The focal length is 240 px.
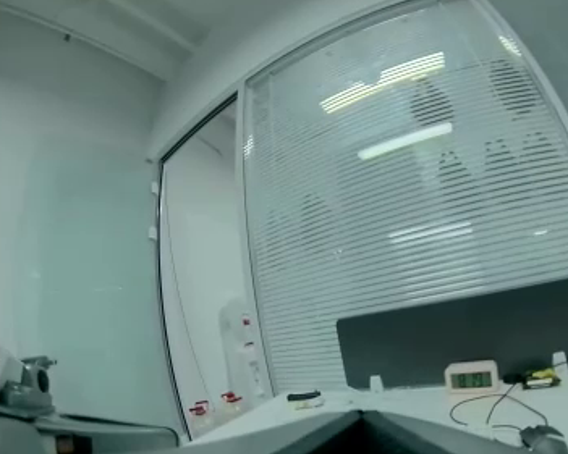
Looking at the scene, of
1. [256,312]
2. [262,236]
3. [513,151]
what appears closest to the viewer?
[513,151]

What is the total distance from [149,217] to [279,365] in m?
1.457

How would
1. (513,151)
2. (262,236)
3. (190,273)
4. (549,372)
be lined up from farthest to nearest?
(190,273)
(262,236)
(513,151)
(549,372)

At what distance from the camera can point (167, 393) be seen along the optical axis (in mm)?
1377

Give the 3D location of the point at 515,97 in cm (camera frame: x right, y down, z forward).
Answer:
(72.4, -51.3, 58.6)

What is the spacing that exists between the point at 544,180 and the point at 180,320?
7.754 ft

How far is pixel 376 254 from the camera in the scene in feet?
2.492

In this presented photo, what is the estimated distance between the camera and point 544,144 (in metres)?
0.493

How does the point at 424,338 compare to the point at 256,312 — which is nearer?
the point at 424,338

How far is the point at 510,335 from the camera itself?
1.295 ft

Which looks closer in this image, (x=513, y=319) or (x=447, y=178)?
(x=513, y=319)

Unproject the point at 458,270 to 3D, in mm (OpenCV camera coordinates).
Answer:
(497, 107, 577)

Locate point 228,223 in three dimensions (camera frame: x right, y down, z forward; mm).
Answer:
(-577, -41, 2714)

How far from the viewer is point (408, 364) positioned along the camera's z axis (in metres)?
0.549

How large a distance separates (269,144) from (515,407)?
1348mm

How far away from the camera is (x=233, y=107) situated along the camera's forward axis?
1.661m

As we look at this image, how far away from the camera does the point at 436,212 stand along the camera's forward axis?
0.668 m

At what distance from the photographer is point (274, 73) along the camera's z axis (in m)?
1.416

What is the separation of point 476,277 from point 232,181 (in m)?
2.760

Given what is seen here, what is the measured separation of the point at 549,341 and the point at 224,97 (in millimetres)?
1973

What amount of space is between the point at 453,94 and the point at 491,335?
842mm

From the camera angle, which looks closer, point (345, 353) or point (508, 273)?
point (508, 273)

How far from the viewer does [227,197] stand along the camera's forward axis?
283.6cm
